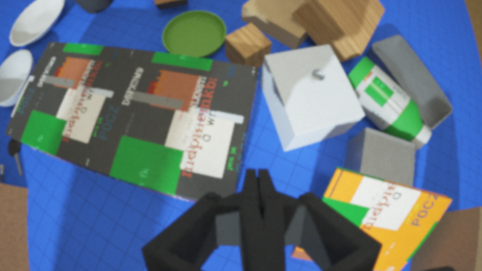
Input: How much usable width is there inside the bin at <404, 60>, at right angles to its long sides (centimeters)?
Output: 6 centimetres.
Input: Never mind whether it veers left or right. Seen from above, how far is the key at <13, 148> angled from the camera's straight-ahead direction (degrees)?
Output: 41 degrees.
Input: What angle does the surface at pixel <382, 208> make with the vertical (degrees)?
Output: 48 degrees.
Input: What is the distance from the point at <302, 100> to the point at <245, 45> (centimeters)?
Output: 9 centimetres.
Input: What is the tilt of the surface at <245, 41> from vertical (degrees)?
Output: 90 degrees.
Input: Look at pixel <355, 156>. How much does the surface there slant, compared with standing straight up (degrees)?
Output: 0 degrees.
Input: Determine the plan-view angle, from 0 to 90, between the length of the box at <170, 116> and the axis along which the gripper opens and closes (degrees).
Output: 10 degrees.
